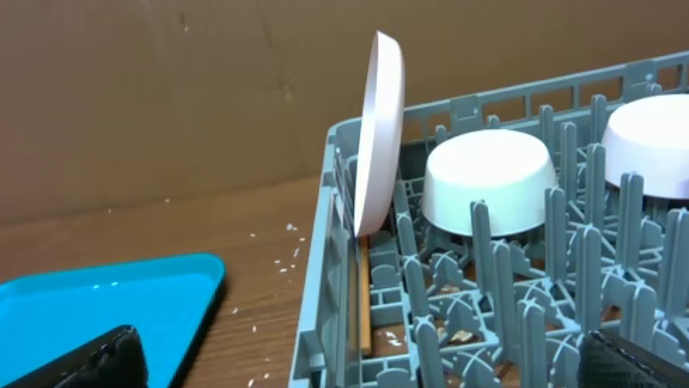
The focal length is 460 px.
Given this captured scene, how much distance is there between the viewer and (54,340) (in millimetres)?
437

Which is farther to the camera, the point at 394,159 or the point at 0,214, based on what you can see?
the point at 0,214

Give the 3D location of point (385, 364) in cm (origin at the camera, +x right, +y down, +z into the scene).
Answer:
(2.8, 11.2, 30.0)

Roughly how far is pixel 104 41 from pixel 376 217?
1.506 ft

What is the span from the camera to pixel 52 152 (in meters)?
0.68

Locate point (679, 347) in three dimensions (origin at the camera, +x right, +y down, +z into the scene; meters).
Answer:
(0.203, 0.093, 0.268)

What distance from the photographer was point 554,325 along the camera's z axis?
307 millimetres

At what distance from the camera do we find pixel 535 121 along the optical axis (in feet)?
1.62

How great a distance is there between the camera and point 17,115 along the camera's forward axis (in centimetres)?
65.3

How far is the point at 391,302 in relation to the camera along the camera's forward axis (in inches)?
14.58

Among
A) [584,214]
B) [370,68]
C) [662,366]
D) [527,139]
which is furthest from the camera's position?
[370,68]

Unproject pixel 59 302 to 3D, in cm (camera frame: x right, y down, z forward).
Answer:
(-30.1, 11.5, 49.3)

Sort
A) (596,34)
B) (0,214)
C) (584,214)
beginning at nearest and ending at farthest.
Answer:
1. (584,214)
2. (596,34)
3. (0,214)

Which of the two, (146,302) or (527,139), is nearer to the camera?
(527,139)

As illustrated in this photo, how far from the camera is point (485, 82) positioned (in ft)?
1.87

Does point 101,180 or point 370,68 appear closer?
point 370,68

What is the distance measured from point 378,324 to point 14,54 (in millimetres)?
601

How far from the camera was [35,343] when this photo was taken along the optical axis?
439mm

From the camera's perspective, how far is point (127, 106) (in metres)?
0.63

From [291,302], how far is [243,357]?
6.5 cm

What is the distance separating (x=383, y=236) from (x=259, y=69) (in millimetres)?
298

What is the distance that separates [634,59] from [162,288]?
60.6cm

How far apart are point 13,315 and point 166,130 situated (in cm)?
28.3
